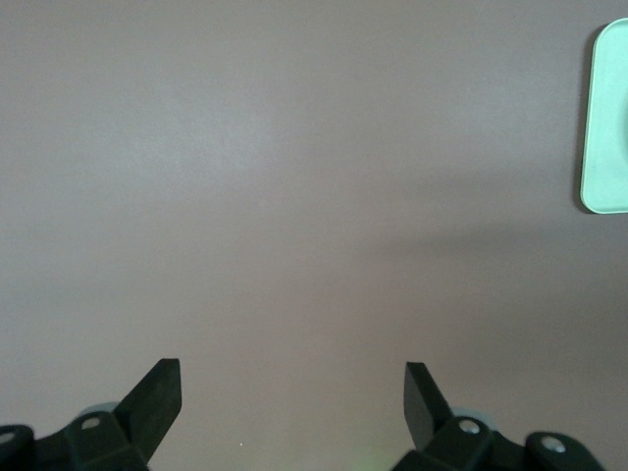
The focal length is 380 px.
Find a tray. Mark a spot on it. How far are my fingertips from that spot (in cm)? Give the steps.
Where the fingertips would meet: pixel (293, 383), depth: about 16.4 cm
Tray: pixel (604, 166), depth: about 55.7 cm
Forward = object depth - fingertip depth = 55.7 - 16.4 = 39.3 cm
Right of the fingertips: about 43.6 cm
Down from the fingertips: about -17.1 cm
Distance = sqrt(forward^2 + right^2 + down^2) = sqrt(39.3^2 + 43.6^2 + (-17.1)^2) = 61.1 cm
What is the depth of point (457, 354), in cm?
62.5
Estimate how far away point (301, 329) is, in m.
0.625
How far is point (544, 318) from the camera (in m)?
0.609
